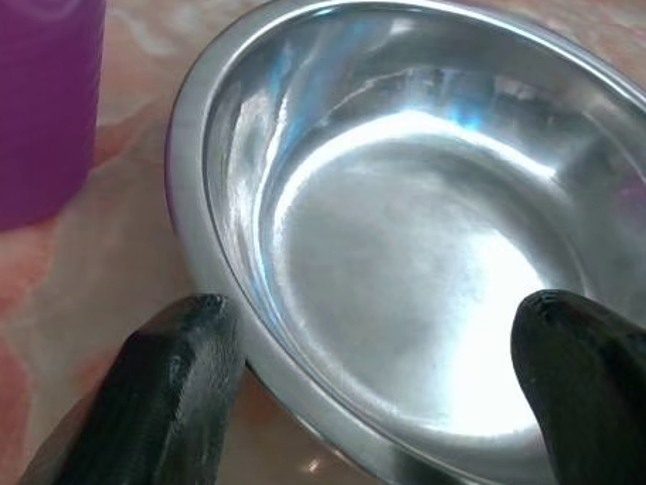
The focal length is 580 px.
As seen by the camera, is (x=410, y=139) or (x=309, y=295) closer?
(x=309, y=295)

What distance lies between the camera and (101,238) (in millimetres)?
162

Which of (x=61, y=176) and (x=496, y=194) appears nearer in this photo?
(x=61, y=176)

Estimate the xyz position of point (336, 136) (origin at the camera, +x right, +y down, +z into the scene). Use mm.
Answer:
(5, -35, 195)

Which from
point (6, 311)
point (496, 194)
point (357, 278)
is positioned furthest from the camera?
point (496, 194)

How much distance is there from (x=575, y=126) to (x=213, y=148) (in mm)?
127

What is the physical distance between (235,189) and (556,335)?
0.097m

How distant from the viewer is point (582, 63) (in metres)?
0.190

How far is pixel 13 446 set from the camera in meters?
0.126

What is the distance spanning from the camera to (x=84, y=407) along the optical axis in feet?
0.217

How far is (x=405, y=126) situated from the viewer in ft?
0.670

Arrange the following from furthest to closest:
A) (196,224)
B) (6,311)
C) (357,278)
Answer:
1. (357,278)
2. (6,311)
3. (196,224)

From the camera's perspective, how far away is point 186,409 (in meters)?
0.069

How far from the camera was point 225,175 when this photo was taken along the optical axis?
0.153 metres

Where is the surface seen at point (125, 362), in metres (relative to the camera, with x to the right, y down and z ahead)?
(-0.025, 0.015, 0.072)

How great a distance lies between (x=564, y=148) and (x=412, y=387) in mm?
104

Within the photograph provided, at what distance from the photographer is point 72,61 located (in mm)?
129

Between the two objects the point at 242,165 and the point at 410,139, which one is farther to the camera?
the point at 410,139

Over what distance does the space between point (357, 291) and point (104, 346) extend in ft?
0.231

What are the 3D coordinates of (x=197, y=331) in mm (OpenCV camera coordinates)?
(-17, 12, 80)

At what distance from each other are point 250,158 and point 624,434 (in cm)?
12.3

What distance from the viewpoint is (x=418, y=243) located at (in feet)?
0.612

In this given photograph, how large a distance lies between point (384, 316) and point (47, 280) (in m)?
0.092
